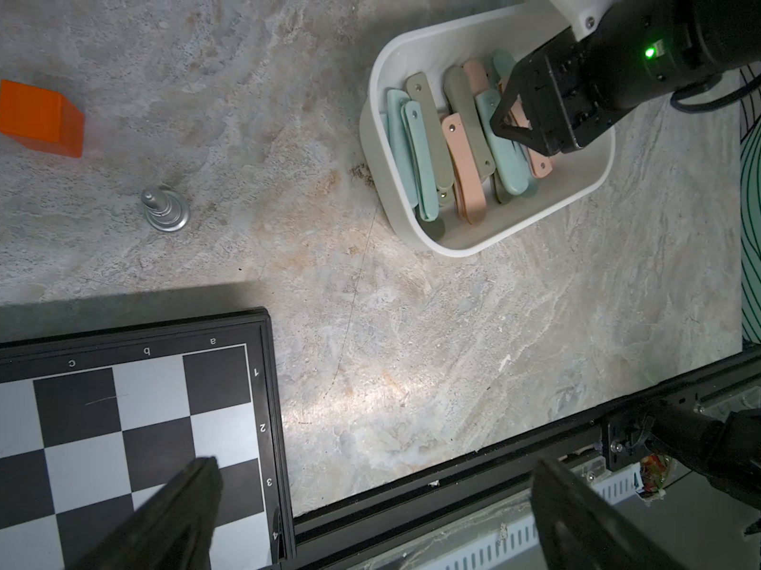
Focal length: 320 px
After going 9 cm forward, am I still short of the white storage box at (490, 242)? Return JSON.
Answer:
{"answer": true}
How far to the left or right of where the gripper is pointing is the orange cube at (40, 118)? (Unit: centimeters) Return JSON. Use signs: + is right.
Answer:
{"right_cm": -19.9}
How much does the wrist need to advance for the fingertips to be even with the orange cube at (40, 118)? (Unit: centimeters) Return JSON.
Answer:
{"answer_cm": 15.3}
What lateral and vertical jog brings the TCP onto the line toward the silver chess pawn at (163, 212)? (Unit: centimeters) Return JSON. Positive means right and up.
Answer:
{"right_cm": -13.8, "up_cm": 3.6}
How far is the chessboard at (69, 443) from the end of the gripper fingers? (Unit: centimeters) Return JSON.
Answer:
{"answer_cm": 21.3}
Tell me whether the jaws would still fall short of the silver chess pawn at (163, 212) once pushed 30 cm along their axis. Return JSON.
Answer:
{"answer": false}
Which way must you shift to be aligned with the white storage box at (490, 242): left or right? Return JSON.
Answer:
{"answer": "right"}
